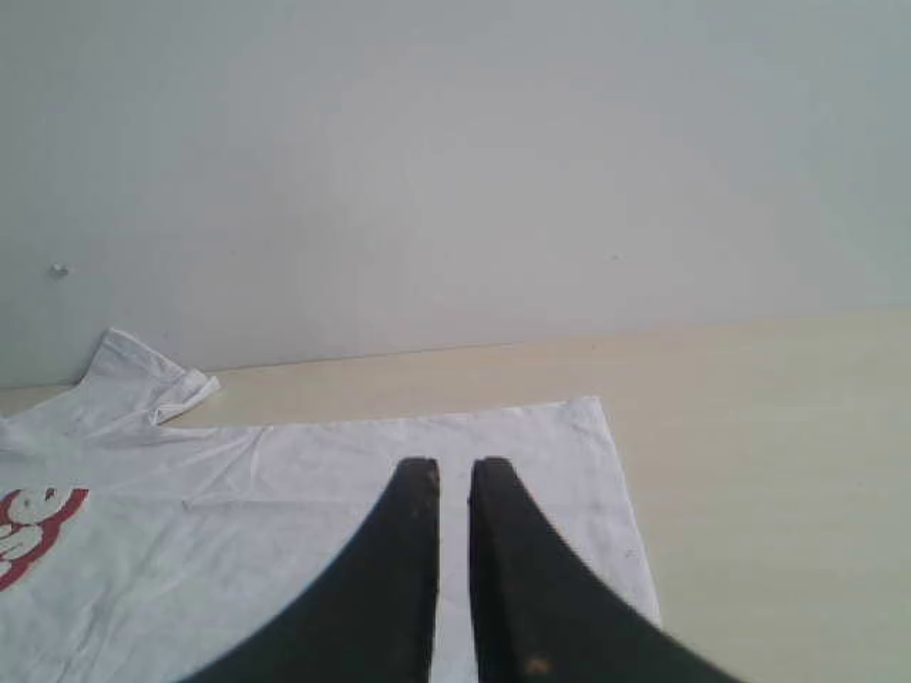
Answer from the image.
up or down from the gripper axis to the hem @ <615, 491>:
Down.
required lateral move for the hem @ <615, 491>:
Right.
